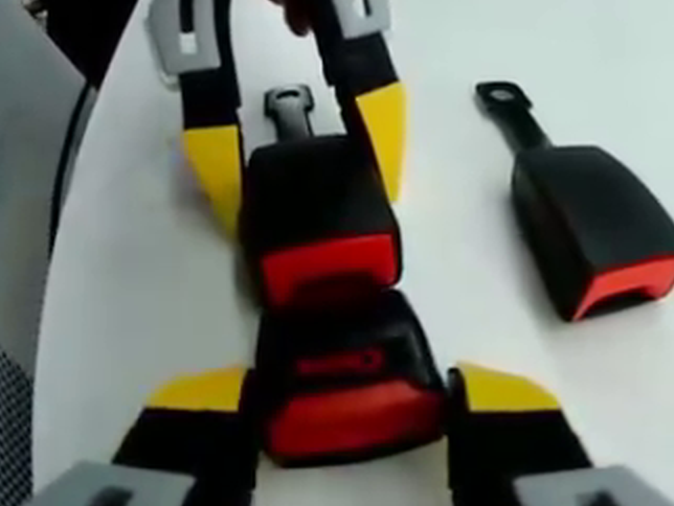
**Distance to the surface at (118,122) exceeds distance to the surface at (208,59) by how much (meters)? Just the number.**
0.104

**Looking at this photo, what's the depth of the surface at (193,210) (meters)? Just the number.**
0.195

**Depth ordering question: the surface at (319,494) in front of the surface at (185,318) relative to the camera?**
Yes

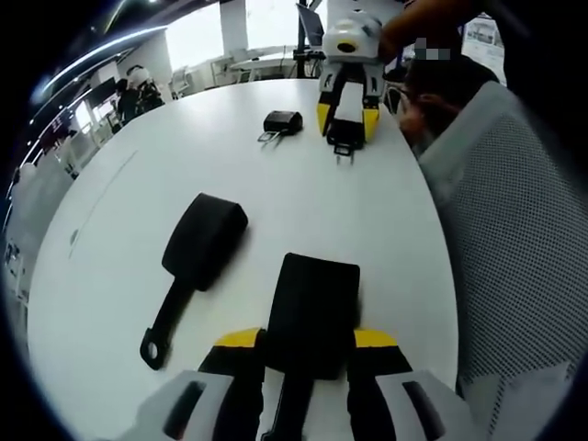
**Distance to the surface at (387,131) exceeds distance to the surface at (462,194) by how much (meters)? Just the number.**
0.097

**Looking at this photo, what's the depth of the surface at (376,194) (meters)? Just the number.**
0.191

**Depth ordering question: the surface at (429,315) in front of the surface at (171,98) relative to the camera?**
Yes

